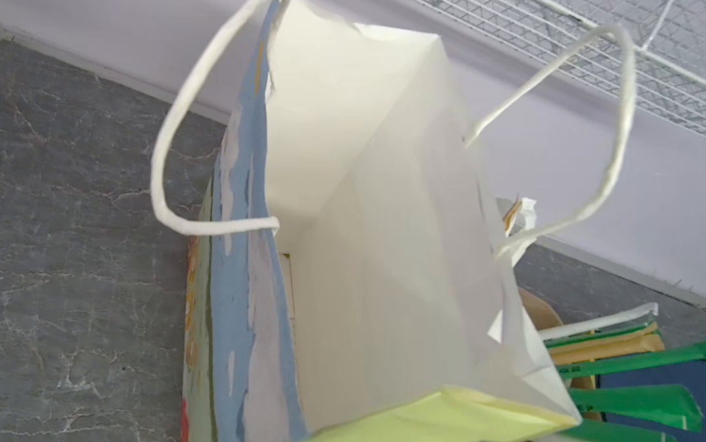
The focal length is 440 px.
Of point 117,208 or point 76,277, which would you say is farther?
point 117,208

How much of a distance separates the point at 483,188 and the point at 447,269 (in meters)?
0.044

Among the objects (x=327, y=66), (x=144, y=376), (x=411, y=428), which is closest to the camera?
(x=411, y=428)

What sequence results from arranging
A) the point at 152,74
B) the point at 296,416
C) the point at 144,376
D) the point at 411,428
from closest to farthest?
the point at 296,416 < the point at 411,428 < the point at 144,376 < the point at 152,74

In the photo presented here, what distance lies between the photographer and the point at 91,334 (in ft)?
1.122

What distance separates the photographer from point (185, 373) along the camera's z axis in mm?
356

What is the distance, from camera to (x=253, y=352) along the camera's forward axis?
0.631ft

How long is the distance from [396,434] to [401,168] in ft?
0.525

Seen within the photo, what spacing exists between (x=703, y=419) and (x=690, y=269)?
0.292m

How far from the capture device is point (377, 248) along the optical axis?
0.322m

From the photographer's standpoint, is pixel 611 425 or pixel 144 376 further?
pixel 144 376

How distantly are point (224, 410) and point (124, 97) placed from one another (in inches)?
15.74

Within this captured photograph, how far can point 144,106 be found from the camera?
1.594 feet

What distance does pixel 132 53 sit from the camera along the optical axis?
1.617 ft

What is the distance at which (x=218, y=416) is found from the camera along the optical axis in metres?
0.223

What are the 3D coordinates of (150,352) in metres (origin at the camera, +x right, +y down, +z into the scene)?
(-0.177, 0.108, 0.360)

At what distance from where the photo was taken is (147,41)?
1.584ft

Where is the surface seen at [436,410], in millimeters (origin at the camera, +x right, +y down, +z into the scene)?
(29, 66, 174)

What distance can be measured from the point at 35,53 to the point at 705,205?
863 mm

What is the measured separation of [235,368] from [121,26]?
432 millimetres

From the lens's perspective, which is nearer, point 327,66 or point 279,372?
point 279,372

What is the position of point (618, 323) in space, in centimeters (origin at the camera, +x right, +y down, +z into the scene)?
(18.8, 7.0, 37.1)

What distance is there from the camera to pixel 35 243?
353 millimetres
